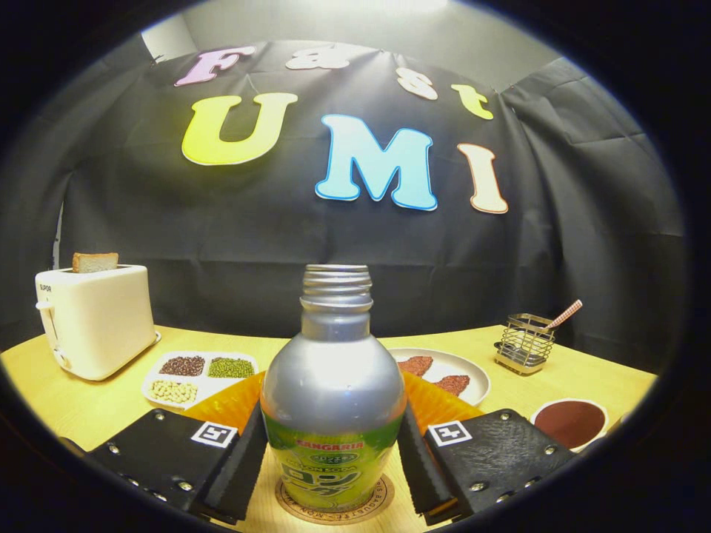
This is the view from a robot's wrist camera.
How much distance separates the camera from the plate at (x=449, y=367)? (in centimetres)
33.7 cm
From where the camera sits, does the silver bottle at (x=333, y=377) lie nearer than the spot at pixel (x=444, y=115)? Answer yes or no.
Yes
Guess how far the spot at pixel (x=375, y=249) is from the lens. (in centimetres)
57.2 cm
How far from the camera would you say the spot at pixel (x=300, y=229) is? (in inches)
20.6 in
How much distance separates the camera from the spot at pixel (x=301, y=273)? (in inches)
20.8 in
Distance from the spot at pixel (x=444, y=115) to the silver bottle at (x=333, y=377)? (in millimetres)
944 mm
